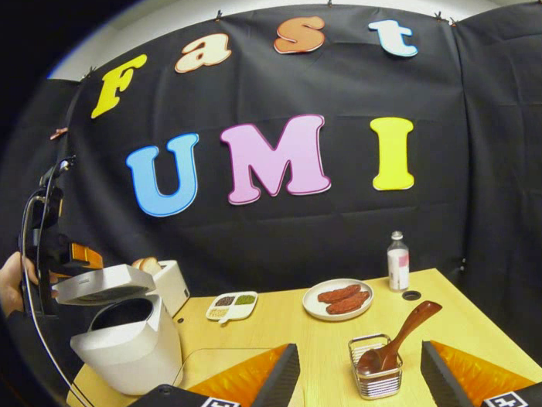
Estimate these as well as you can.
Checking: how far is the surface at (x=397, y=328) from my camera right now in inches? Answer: 17.4 inches.
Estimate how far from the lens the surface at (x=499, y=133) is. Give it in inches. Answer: 24.6 inches.
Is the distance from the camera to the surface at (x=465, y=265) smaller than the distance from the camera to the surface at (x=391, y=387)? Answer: No.
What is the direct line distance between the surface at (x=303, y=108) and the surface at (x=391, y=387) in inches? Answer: 36.4 inches.
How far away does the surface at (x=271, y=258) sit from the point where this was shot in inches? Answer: 35.0 inches.
